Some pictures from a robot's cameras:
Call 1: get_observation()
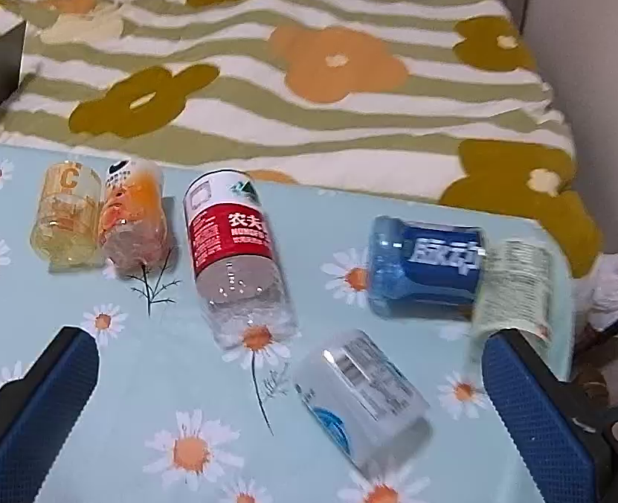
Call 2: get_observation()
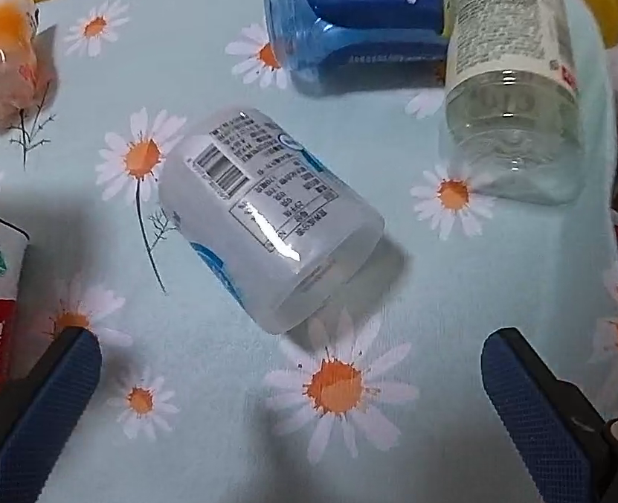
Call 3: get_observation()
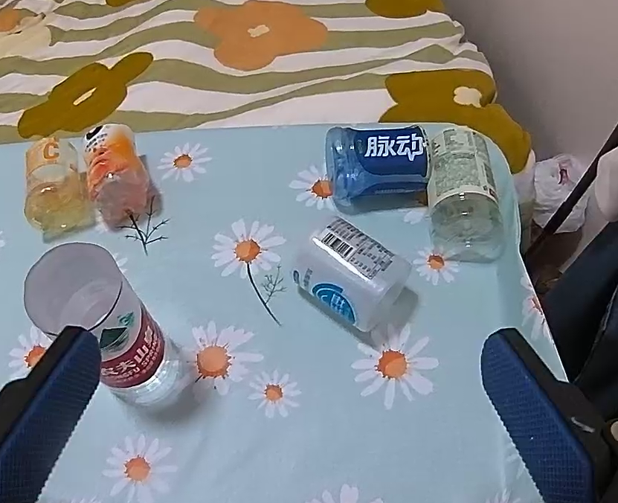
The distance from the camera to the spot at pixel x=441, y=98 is six hundred three millimetres.
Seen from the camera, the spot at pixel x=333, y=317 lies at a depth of three hundred fifty-seven millimetres.
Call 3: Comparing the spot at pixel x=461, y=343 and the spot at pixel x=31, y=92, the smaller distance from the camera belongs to the spot at pixel x=461, y=343.
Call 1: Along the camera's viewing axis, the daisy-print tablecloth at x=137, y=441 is two hundred ninety-two millimetres out.
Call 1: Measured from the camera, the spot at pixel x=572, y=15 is nine hundred fourteen millimetres away.
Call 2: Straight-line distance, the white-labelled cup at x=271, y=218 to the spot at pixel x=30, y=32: two hundred fifty-one millimetres.
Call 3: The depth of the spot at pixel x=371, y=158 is three hundred seventy-seven millimetres.
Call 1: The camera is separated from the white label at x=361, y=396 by two hundred sixty-one millimetres.
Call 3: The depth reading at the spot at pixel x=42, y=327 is two hundred fifteen millimetres.
